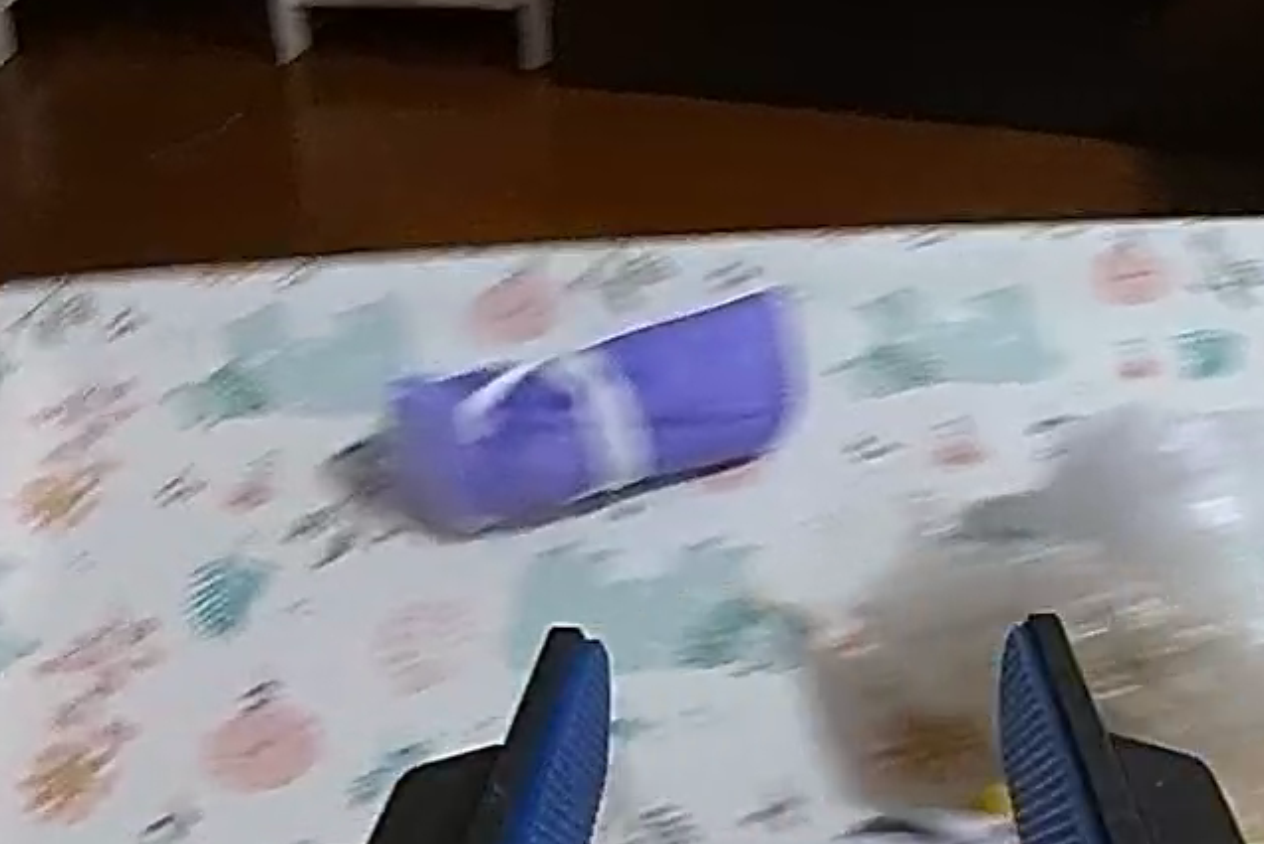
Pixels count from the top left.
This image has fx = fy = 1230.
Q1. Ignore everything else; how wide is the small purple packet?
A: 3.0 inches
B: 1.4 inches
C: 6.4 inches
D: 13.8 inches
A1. B

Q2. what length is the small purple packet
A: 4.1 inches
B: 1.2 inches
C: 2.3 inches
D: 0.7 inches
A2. A

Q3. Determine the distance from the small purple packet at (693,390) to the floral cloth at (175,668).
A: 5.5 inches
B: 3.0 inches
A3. A

